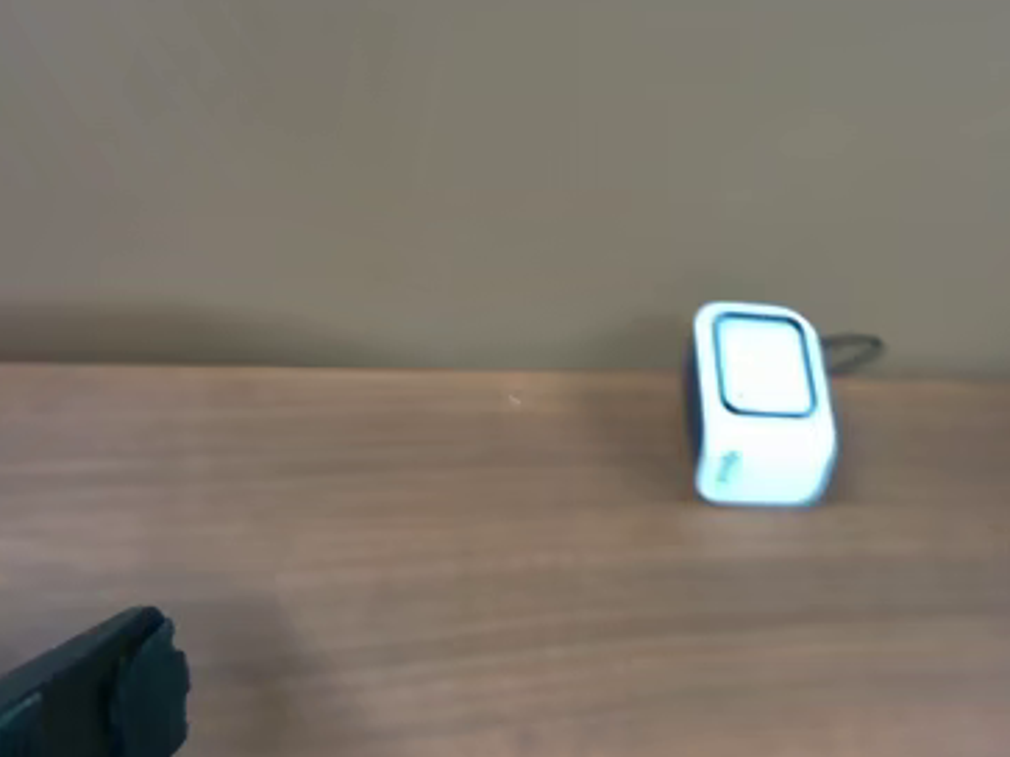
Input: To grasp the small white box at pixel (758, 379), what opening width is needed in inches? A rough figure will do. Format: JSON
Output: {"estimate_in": 4}
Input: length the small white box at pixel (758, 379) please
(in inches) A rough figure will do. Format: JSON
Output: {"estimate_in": 5}
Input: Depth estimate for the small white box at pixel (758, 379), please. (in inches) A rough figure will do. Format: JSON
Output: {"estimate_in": 24}
